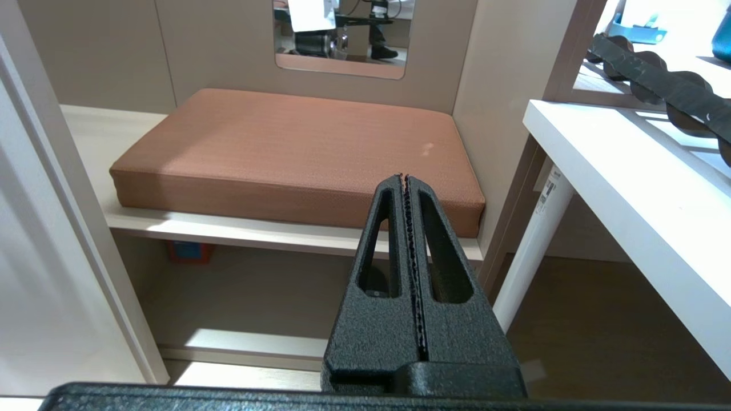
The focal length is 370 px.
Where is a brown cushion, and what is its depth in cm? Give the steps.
Location: (297, 153)
Opposite edges: (134, 144), (475, 175)
Span in pixels = √((475 − 134)² + (175 − 144)²) = 342 px
True span ≈ 66.4 cm
Distance from the camera = focal length × true span ÷ span in pixels = 370 × 66.4 ÷ 342 = 71.8 cm
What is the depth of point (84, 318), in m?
0.66
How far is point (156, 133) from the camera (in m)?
0.75
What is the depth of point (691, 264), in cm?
24.1
